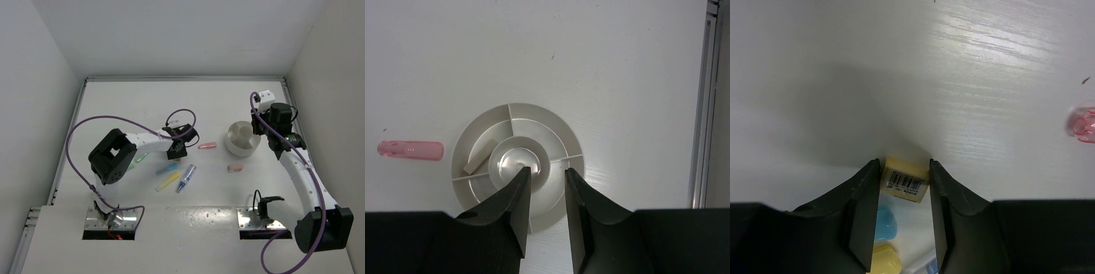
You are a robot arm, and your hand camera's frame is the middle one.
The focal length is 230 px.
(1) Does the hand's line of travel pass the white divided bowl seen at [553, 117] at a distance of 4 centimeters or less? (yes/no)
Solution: no
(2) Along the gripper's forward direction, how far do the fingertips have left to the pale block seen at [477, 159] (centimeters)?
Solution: 7.0
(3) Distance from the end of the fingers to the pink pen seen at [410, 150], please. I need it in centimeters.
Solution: 25.6
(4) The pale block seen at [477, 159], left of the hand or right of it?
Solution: left
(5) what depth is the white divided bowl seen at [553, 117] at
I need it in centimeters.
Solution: 26.7
